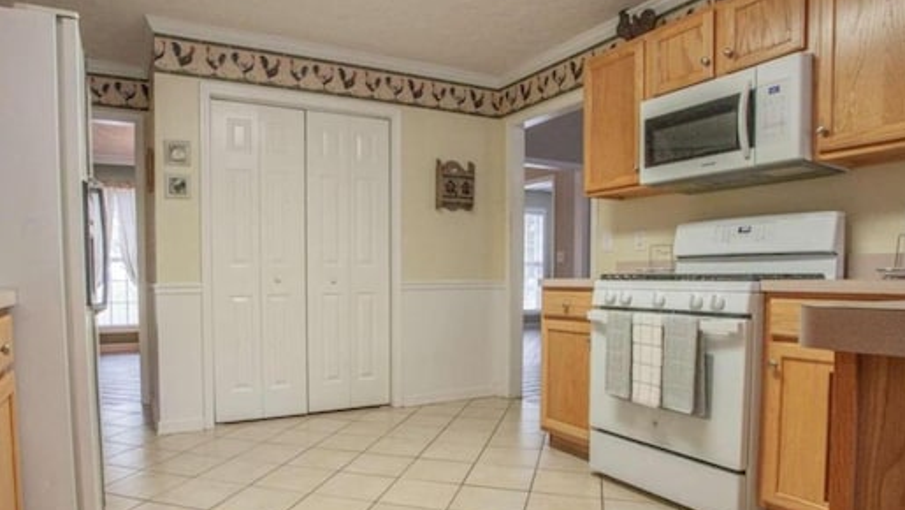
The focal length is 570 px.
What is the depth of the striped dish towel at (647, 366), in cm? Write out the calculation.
Edges: (648, 312), (645, 406)
Physical size: about 37.3 cm
Size in pixels = sqrt((648 - 645)^2 + (406 - 312)^2) = 94 px
Depth = focal length * physical size / size in pixels = 570 * 37.3 / 94 = 226.2 cm
